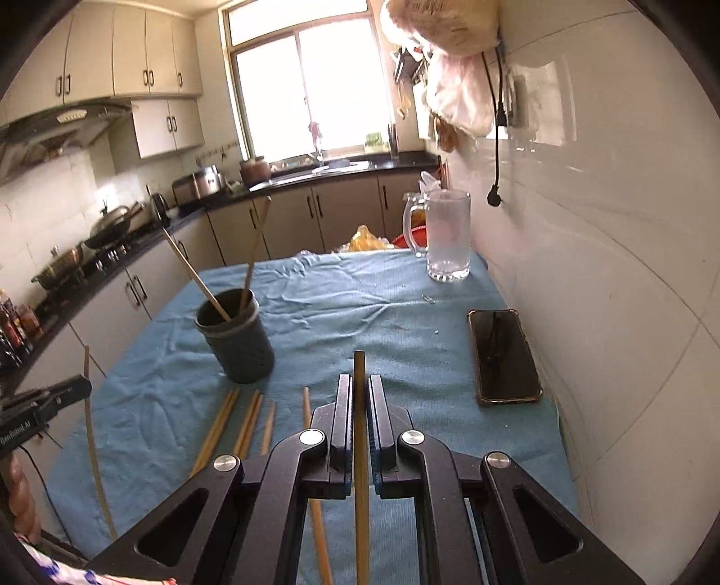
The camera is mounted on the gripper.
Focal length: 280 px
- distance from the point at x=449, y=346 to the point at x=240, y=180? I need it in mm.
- 2138 mm.
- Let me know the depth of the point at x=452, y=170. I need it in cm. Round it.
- 101 cm.
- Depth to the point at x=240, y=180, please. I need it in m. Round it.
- 1.87 m.
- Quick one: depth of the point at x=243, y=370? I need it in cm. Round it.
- 32 cm.
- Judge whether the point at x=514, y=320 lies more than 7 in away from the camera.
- Yes.
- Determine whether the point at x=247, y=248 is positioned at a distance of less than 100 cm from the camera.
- No.
